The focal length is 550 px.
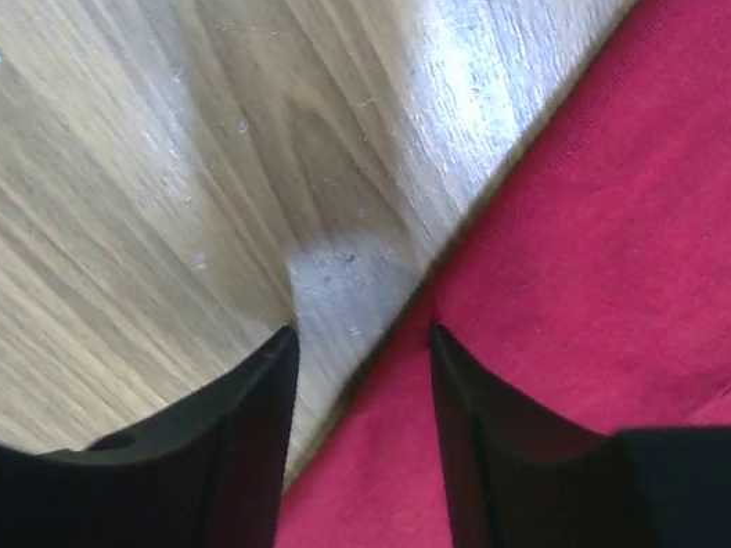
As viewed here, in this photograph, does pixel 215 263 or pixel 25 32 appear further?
pixel 215 263

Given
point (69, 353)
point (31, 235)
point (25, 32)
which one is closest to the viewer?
point (25, 32)

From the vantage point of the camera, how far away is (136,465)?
5.5 cm

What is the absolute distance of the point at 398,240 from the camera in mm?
137

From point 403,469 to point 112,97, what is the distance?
5.73 inches

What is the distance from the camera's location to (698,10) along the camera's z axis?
0.108 metres

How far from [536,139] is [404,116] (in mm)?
31

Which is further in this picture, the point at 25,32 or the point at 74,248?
the point at 74,248

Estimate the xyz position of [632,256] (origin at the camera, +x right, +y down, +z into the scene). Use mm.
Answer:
(72, -5, 144)

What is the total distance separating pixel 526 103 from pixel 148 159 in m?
0.084

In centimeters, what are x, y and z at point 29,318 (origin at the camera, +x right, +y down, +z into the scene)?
(-8.7, 1.2, 14.3)

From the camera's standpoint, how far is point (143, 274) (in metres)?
0.137

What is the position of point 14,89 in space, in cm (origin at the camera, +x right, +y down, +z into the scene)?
(-7.0, -3.7, 10.9)

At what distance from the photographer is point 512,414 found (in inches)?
3.36

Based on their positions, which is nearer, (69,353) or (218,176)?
(218,176)

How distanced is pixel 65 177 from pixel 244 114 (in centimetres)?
4.3

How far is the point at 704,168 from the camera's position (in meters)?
0.129

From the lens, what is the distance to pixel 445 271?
0.143 m

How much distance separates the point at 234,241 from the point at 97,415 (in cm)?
7.8

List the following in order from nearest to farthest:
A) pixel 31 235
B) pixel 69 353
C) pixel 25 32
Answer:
pixel 25 32 < pixel 31 235 < pixel 69 353

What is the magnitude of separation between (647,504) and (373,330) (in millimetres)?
123

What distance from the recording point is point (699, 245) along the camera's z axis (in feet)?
0.471

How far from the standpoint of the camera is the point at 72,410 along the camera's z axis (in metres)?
0.164
